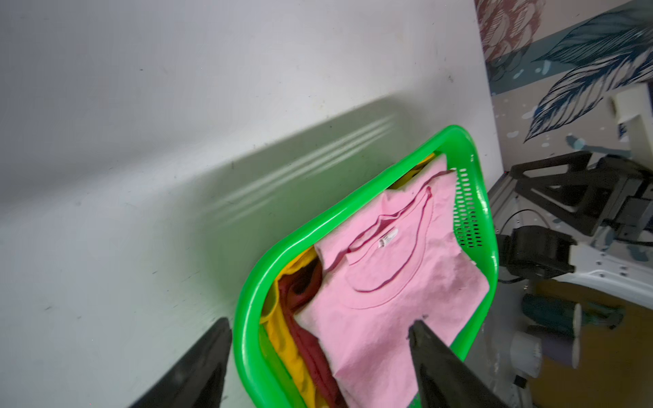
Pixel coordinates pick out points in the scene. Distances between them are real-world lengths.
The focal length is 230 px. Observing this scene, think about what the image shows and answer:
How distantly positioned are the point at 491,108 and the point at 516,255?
36.6 centimetres

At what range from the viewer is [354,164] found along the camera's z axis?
320mm

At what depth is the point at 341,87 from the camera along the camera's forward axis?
30.7 centimetres

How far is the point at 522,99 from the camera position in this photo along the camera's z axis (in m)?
0.580

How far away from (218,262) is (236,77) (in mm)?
174

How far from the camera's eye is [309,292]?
0.713 ft

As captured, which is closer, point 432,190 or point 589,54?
point 432,190

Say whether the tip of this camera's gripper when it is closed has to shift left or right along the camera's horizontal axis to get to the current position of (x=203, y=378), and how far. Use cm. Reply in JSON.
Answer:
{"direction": "left", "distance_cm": 3.9}

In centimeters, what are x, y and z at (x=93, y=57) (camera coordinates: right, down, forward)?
(-17.6, -10.3, 17.5)

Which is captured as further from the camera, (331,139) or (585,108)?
(585,108)

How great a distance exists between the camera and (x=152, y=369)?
19.4 cm

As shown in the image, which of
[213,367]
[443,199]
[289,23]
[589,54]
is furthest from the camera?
[589,54]

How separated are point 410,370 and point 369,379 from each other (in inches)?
2.04

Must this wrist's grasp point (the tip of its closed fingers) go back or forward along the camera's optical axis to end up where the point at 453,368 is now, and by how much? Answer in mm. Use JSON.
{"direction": "back", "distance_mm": 27}

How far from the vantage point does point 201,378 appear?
0.236 feet

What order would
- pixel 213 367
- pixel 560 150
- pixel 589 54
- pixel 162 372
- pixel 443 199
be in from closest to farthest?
pixel 213 367
pixel 162 372
pixel 443 199
pixel 589 54
pixel 560 150

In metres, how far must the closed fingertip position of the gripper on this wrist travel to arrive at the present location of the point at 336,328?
0.141

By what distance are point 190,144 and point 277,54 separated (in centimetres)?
13.4

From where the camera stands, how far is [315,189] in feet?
0.927

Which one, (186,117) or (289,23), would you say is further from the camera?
(289,23)

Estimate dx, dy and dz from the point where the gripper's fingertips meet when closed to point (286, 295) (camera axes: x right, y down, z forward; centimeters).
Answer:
(-3.5, 3.5, 12.2)

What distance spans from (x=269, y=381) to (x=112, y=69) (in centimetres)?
25.2

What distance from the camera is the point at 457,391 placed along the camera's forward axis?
0.063 meters

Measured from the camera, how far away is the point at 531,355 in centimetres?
63.1

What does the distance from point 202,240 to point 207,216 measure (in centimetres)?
2.2

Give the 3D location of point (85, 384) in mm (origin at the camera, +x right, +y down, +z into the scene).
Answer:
(-179, 130, 172)

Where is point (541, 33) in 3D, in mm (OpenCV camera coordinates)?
(498, -355, 519)
